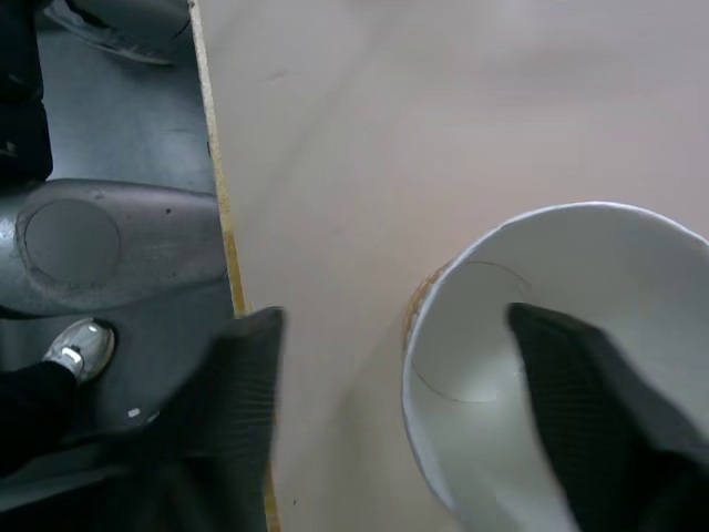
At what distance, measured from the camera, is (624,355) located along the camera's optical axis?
75 mm

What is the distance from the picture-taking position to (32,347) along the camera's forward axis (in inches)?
34.64

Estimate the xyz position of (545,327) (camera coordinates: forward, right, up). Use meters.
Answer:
(0.087, 0.039, -0.012)

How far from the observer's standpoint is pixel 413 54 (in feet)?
0.570

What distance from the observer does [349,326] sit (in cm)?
17.2

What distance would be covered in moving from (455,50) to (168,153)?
0.959m

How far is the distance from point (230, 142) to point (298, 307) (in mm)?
70

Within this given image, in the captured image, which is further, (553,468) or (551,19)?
(551,19)

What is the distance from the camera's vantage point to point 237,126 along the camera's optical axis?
17.2 centimetres

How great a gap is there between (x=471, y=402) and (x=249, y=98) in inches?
5.82

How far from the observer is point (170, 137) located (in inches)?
39.42

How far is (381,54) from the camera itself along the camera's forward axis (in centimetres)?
17.3

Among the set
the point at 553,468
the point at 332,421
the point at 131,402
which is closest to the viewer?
the point at 553,468

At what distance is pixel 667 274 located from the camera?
103 millimetres

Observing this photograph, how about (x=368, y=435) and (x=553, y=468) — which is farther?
(x=368, y=435)

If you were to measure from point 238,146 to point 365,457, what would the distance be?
0.131 meters

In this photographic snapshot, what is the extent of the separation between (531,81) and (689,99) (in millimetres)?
66

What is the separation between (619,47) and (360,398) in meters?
0.176

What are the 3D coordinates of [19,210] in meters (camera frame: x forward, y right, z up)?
(0.254, -0.194, 0.033)

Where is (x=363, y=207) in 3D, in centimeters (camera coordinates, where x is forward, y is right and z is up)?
(17.3, 0.6, 2.3)

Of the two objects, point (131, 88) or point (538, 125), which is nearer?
point (538, 125)

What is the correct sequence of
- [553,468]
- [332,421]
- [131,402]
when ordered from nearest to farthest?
1. [553,468]
2. [332,421]
3. [131,402]

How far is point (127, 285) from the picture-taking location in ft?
0.973
